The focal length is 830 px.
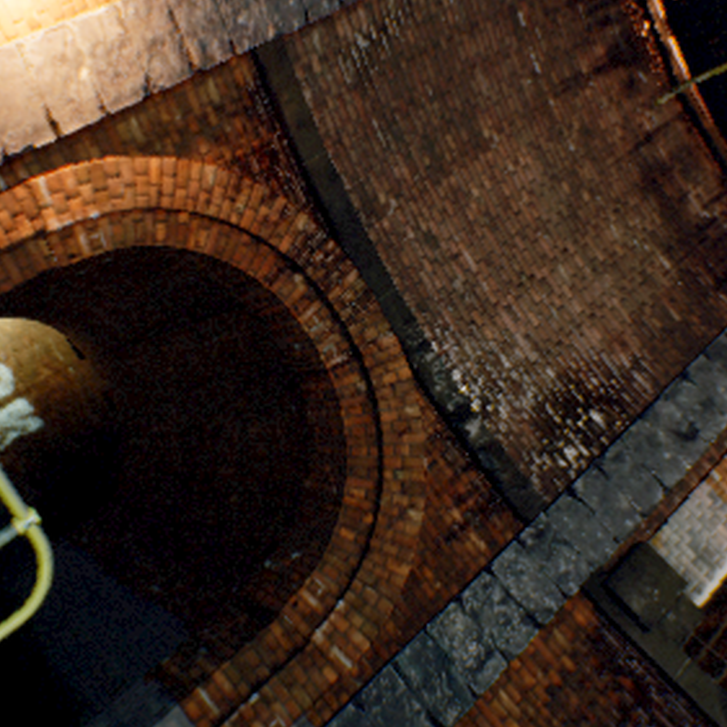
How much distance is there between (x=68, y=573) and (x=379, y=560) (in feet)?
28.8

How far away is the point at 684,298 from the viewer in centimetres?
911

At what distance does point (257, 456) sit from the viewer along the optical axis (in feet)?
35.6

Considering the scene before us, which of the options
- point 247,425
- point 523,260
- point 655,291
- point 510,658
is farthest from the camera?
point 247,425

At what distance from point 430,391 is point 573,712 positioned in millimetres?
2901

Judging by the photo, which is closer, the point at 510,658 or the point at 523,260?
the point at 510,658

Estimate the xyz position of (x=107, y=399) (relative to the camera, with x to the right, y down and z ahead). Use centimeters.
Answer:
(-572, 77, 1849)

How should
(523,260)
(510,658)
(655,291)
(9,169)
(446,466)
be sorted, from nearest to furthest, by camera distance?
1. (9,169)
2. (510,658)
3. (446,466)
4. (523,260)
5. (655,291)

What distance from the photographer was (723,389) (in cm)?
858

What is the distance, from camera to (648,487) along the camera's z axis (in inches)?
312

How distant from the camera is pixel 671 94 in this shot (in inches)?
374

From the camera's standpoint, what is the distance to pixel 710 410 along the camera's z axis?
27.7 ft

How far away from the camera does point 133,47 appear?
5.85 m

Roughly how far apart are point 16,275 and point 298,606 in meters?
3.38

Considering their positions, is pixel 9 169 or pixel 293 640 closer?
pixel 9 169

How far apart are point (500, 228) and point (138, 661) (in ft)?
19.9

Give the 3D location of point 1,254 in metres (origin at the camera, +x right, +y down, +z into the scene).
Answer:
(-2.59, -0.78, 5.85)

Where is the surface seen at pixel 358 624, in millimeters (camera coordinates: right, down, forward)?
(-44, 2077, 6776)

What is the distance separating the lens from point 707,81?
947cm

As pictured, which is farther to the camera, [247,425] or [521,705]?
[247,425]

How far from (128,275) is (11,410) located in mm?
10628

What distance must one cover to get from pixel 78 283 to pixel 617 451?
804 centimetres

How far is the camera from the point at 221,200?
6582 mm
